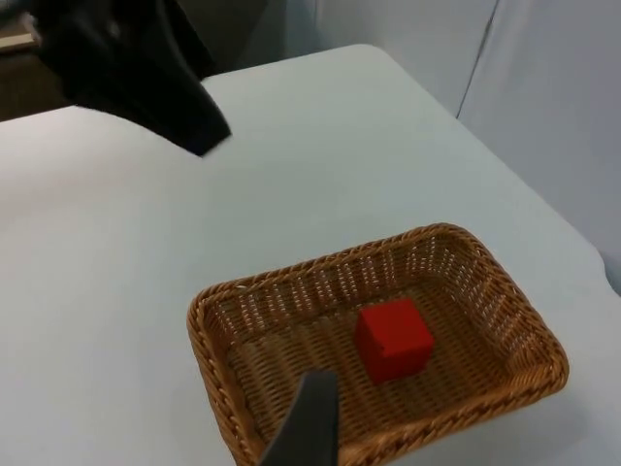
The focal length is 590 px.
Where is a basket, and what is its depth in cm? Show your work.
Location: (209, 331)
Edges: (210, 399), (534, 309)
Size in the image = sqrt((534 - 210)**2 + (399 - 309)**2) = 336 px
True size ~ 29.8 cm
Distance = focal length * true size / size in the image = 590 * 29.8 / 336 = 52.3 cm
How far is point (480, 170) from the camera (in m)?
0.76
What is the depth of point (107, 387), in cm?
51.5
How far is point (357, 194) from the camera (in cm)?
70.6
